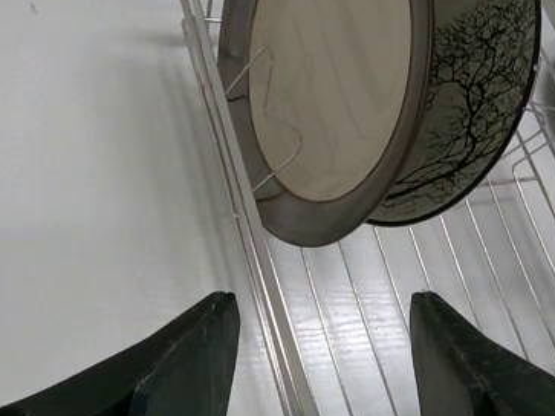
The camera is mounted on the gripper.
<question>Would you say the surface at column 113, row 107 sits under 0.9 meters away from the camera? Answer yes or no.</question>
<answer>Yes.</answer>
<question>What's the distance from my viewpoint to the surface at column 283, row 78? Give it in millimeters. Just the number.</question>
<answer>388</answer>
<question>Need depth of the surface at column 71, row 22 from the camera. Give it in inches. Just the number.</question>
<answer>18.7</answer>
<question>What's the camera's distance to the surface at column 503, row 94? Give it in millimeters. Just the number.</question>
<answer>324</answer>
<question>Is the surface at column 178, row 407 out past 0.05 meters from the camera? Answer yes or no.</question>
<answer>Yes.</answer>
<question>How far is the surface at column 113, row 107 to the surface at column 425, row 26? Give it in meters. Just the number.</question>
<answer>0.260</answer>
